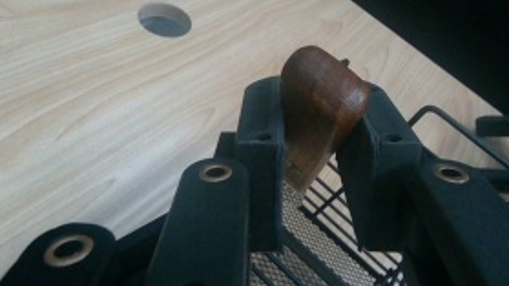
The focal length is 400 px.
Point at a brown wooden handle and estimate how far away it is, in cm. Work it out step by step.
Location: (322, 99)
Edges: (282, 96), (341, 141)
Apparent size = sqrt((341 - 282)^2 + (141 - 96)^2) = 74 px
Actual size ≈ 1.7 cm
Depth = focal length * actual size / apparent size = 400 * 1.7 / 74 = 9.2 cm
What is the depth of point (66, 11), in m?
0.34
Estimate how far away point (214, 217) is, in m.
0.06
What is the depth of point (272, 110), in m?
0.09
